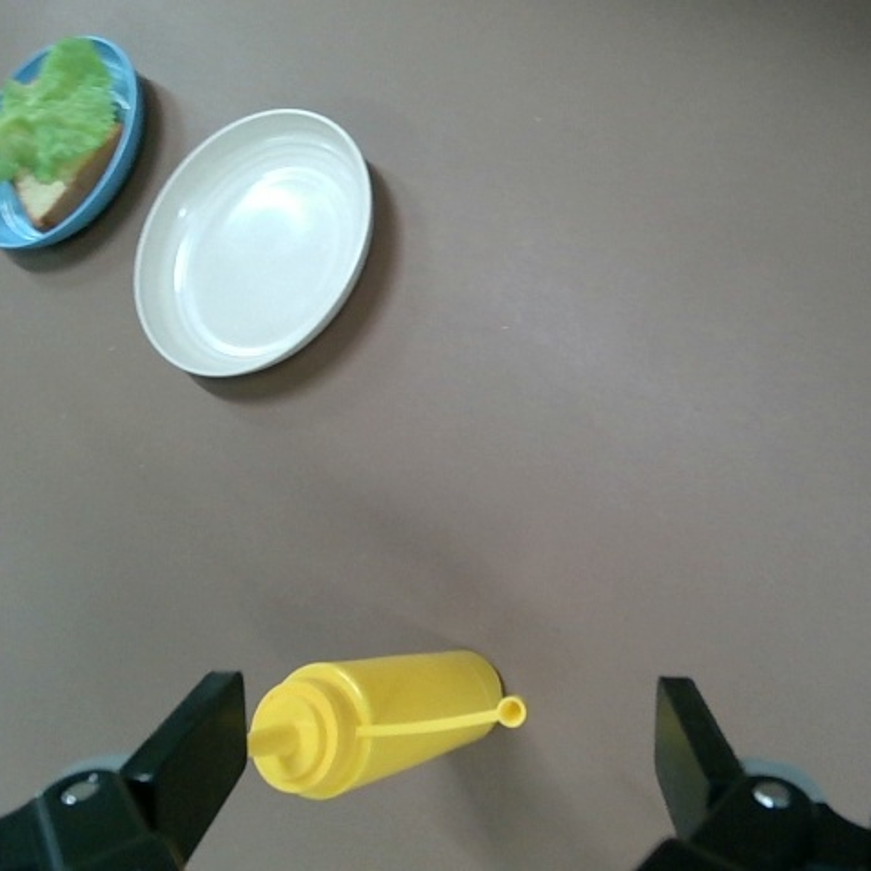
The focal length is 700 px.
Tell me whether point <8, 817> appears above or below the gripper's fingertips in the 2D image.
In the 2D image, point <8, 817> is below the gripper's fingertips.
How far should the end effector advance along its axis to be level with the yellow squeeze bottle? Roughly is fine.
8 centimeters ahead.
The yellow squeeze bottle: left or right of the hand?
Left.
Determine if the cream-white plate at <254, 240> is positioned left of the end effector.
Yes
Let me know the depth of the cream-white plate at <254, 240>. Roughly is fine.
Roughly 50 centimeters from the viewpoint.
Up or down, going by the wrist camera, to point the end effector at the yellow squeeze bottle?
Head down to aim at the yellow squeeze bottle.
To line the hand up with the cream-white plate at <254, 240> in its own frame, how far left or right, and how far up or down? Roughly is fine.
The gripper should go 17 centimeters to the left and 16 centimeters up.
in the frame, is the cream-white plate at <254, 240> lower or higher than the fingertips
The cream-white plate at <254, 240> is higher in the frame.
